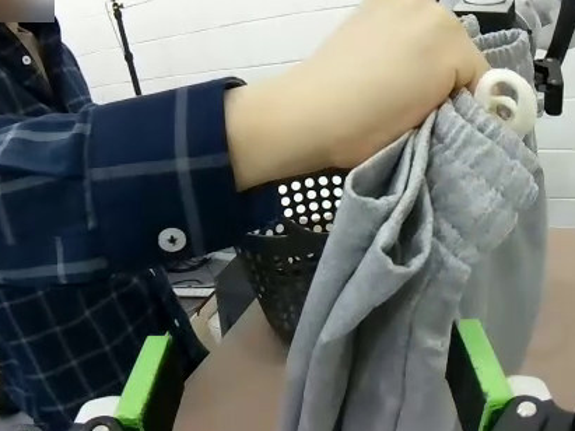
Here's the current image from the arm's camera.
How far back from the lens is the point at [206, 185]?
Options: 0.24 m | 0.12 m
Answer: 0.24 m
Which of these is closer to the viewer: the point at [179, 175] or the point at [195, 279]?
Options: the point at [179, 175] | the point at [195, 279]
Answer: the point at [179, 175]
Who's farther from the camera here, the point at [32, 312] or the point at [105, 16]?
Options: the point at [32, 312] | the point at [105, 16]
Answer: the point at [105, 16]
Estimate how far from the lens the point at [101, 59] is.
Options: 2.40 m | 1.13 m
Answer: 2.40 m
The point at [101, 59] and the point at [195, 279]: distance?
Options: 2.10 m | 1.23 m
Answer: 1.23 m
